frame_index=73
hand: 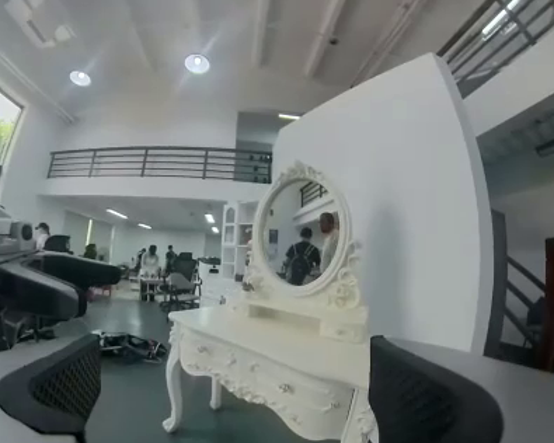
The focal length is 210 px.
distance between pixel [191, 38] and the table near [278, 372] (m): 5.20
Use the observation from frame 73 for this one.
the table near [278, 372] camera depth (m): 0.59
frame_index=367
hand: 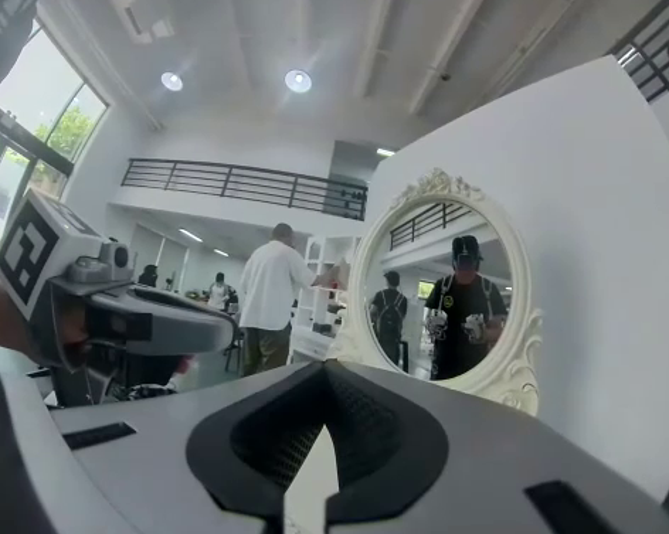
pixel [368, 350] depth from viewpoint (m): 0.65
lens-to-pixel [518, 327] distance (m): 0.43
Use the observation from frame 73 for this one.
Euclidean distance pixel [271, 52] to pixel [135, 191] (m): 4.16
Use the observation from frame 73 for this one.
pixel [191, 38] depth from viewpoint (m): 3.29
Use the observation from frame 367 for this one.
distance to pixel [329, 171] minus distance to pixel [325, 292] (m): 1.57
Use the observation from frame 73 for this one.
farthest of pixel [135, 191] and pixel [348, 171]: pixel [135, 191]
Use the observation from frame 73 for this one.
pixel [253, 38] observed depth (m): 3.55
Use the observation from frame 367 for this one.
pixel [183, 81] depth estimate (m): 3.07
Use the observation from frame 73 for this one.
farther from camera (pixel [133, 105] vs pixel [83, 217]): pixel [83, 217]
